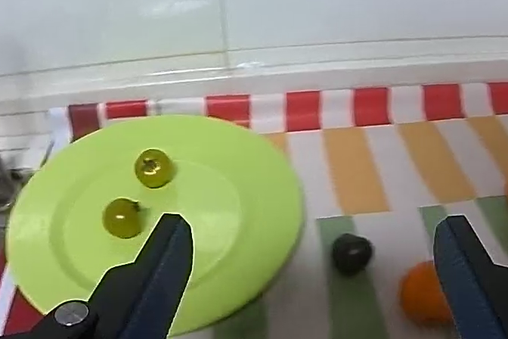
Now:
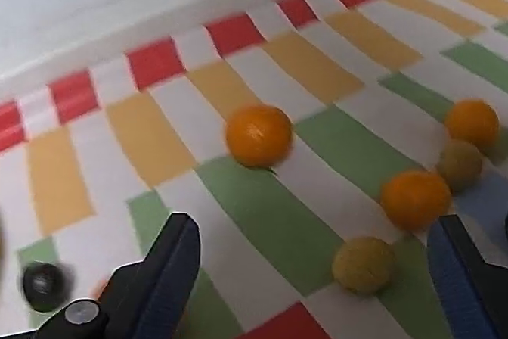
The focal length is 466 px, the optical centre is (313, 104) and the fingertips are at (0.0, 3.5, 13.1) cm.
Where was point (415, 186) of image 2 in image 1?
out of view
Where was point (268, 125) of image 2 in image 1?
out of view
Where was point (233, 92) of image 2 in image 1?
[505, 146]
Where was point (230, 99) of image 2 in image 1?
[503, 151]
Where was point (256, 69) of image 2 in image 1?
out of view
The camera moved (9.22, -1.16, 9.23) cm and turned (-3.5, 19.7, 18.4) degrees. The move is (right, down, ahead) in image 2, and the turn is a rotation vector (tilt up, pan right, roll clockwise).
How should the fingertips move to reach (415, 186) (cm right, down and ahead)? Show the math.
Same point in image 1: out of view, so can't triangulate
Depth by eye ≈ 22.7 cm
Right of the camera ≈ 5.1 cm
Down from the camera ≈ 4.1 cm
From the fingertips = (right, down, depth) - fingertips = (5.1, 4.1, 22.7) - (0.0, 3.5, 13.1) = (5.1, 0.6, 9.6) cm
If I closed now, would that point be between the fingertips? no
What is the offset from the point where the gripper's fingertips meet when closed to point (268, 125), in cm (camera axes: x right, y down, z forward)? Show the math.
Same point in image 1: out of view, so can't triangulate
Depth by eye ≈ 26.6 cm
Right of the camera = (x - centre x) * depth / focal length = (268 - 313) * 26.6 / 466 = -2.6 cm
Down from the camera = (y - centre y) * depth / focal length = (125 - 104) * 26.6 / 466 = 1.2 cm
From the fingertips = (right, down, depth) - fingertips = (-2.6, 1.2, 26.6) - (0.0, 3.5, 13.1) = (-2.6, -2.3, 13.5) cm
If I closed now, would that point be between the fingertips? no
